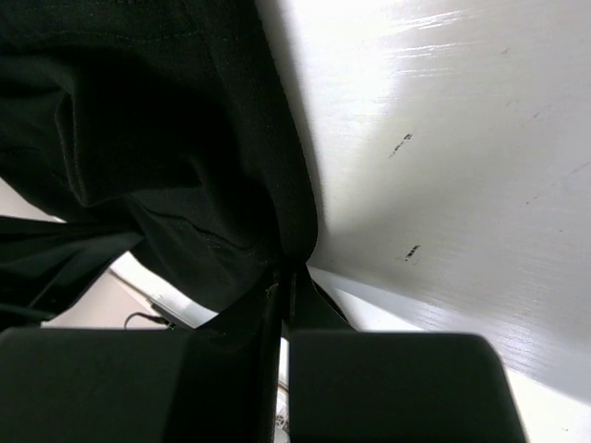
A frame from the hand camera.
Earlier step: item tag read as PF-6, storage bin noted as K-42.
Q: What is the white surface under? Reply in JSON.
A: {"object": "white surface", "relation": "under", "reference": "black fabric"}
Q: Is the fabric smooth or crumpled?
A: The fabric is crumpled.
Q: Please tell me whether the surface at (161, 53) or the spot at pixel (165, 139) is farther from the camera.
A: The spot at pixel (165, 139).
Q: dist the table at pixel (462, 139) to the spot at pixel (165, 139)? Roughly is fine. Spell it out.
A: Ten centimetres.
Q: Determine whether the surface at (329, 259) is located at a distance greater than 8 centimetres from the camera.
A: Yes.
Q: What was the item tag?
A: The item tag was PF-6.
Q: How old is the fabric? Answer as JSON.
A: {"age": null, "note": "can't tell from the photo"}
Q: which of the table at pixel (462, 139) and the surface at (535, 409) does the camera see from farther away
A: The surface at (535, 409).
